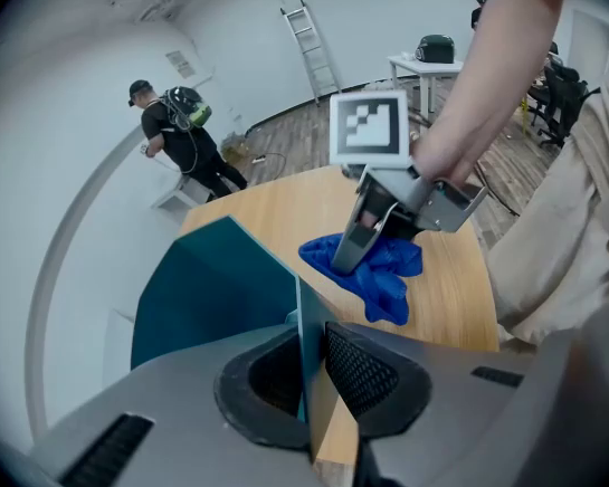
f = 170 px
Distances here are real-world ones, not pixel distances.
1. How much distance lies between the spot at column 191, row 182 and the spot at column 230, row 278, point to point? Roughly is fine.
About 267 centimeters.
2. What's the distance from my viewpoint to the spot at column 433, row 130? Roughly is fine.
I'd estimate 11 centimeters.
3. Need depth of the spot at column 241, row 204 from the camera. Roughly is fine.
Somewhere near 67 centimeters.
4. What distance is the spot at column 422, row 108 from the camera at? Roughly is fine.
Roughly 105 centimeters.
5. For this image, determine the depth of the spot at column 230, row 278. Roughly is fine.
About 20 centimeters from the camera.
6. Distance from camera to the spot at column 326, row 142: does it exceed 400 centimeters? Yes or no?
No.
